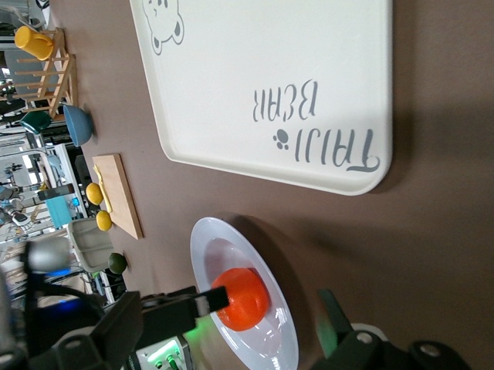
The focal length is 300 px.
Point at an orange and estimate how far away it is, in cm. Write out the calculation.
Position in the image: (240, 298)
Opposite edges: (236, 268), (248, 329)
Apparent size = √((248 - 236)² + (329 - 268)²) = 62 px
Physical size ≈ 7.2 cm
Depth = focal length × physical size / apparent size = 300 × 7.2 / 62 = 34.8 cm
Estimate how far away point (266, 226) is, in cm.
33.7
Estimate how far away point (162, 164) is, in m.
0.545
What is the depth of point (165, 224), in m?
0.629
